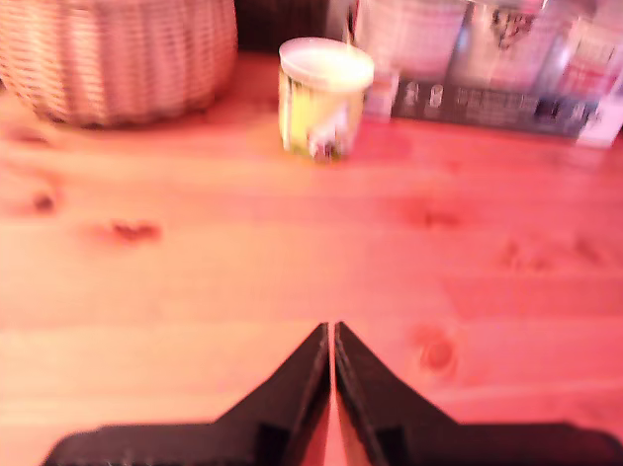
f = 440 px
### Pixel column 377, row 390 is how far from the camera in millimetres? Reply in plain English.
I'd say 87 mm.

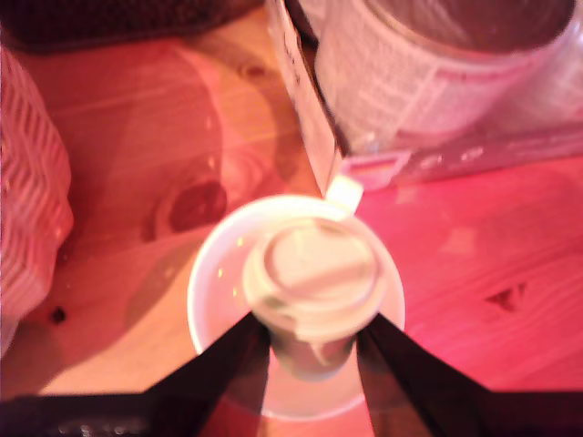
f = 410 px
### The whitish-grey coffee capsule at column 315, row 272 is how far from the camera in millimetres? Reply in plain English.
I'd say 101 mm.

